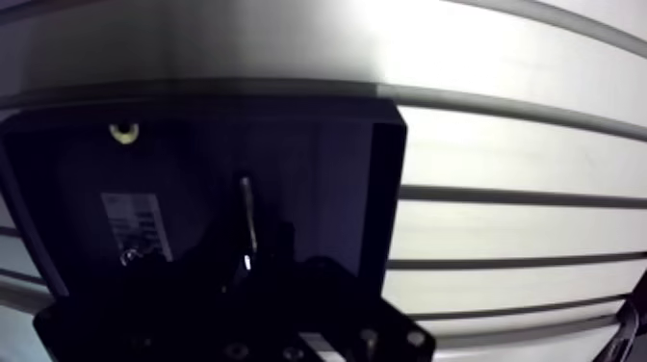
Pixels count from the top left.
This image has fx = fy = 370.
**Question:** Which is the more distant of the point at (549, 272) and the point at (572, 161)?
**Answer:** The point at (549, 272)

**Question:** Which is the more distant of the point at (277, 125) and the point at (128, 222)?
**Answer:** The point at (128, 222)

**Question:** Which is the more distant of the point at (71, 220) and the point at (579, 42)?
**Answer:** The point at (71, 220)

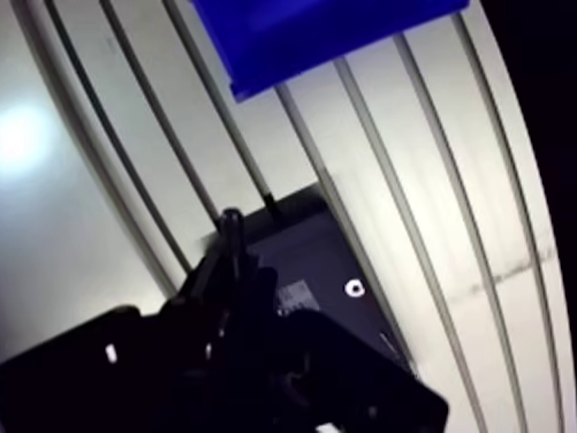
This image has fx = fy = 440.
**Question:** Which is the more distant of the point at (539, 386) and the point at (126, 123)?
**Answer:** The point at (539, 386)

